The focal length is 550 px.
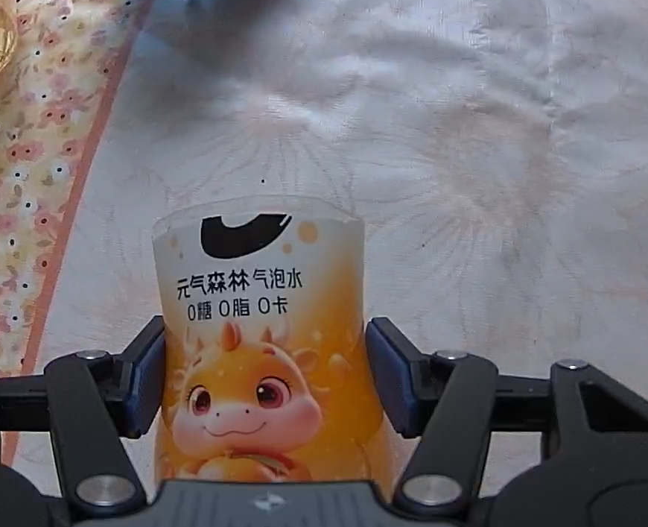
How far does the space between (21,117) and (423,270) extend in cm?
17.7

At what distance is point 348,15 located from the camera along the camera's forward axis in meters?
0.209

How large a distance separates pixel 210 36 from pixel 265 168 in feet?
0.216

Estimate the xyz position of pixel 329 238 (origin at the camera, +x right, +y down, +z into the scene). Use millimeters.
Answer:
(1, -5, 115)

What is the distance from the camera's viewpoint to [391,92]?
0.199 meters

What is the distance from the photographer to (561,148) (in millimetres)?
188

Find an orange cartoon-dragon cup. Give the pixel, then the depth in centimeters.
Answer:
(264, 336), 10.7 centimeters

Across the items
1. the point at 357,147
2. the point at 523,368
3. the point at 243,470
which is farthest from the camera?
the point at 357,147

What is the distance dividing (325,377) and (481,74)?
5.59 inches

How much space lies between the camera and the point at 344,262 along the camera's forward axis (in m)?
0.117

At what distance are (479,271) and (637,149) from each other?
0.271 feet

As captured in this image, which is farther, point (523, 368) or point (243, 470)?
point (523, 368)

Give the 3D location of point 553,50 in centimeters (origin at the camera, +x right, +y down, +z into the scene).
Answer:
(9.5, -8.3, 19.9)

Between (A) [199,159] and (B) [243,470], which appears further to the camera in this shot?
(A) [199,159]

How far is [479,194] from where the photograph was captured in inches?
7.34

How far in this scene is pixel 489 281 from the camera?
0.585 feet

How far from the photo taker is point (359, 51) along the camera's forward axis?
20.4 cm

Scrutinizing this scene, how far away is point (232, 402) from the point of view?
10.4 centimetres
